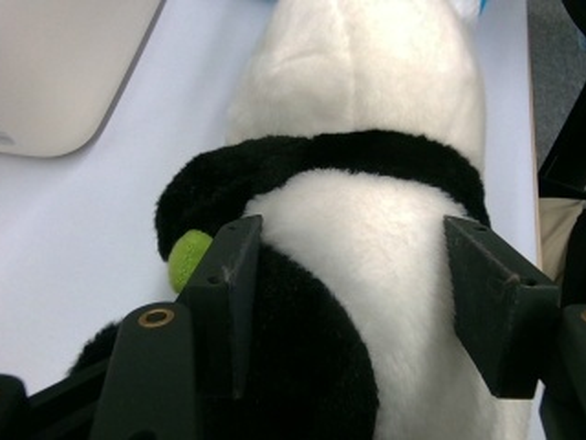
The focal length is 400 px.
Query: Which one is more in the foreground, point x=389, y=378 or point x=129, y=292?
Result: point x=389, y=378
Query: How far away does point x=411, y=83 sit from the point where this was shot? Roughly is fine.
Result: approx. 15 cm
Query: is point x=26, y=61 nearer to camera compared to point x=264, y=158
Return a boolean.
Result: false
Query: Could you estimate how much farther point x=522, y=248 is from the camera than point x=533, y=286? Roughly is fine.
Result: approx. 17 cm
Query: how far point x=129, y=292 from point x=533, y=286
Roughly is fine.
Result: approx. 22 cm
